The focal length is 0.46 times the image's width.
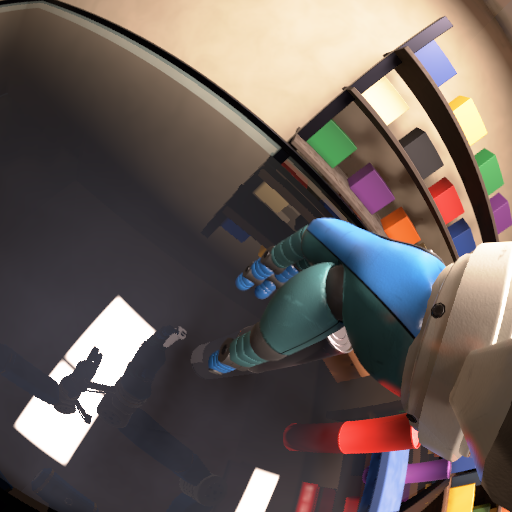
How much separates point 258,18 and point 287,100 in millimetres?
816

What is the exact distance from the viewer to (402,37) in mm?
1013

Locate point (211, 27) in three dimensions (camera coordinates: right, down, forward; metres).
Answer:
(-0.384, -1.974, 1.306)

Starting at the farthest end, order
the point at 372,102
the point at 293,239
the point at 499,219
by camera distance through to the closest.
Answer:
the point at 499,219 → the point at 372,102 → the point at 293,239

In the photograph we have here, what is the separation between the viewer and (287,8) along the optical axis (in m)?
1.101

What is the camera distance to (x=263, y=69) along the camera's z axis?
153.5cm

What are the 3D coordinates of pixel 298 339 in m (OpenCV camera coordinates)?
(0.017, 0.034, 0.091)

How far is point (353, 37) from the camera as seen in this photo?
116.0 centimetres

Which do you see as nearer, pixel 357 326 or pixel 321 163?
pixel 357 326

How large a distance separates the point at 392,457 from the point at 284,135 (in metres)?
2.219

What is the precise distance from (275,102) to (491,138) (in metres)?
2.190

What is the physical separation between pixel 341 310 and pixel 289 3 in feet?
7.451

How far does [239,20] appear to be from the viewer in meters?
1.239

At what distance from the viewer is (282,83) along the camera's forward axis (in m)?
1.593

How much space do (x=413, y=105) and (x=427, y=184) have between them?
0.800 m

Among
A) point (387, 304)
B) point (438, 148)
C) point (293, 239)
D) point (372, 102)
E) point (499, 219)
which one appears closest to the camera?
point (387, 304)

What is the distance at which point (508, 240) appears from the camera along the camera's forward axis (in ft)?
5.809

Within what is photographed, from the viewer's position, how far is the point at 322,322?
0.273 ft

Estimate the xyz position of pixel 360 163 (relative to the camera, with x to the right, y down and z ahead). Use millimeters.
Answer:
(970, -858, 1908)

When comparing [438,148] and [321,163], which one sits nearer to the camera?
[321,163]

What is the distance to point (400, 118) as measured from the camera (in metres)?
1.511

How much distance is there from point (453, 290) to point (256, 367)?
0.810 feet

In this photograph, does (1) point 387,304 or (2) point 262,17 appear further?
(2) point 262,17
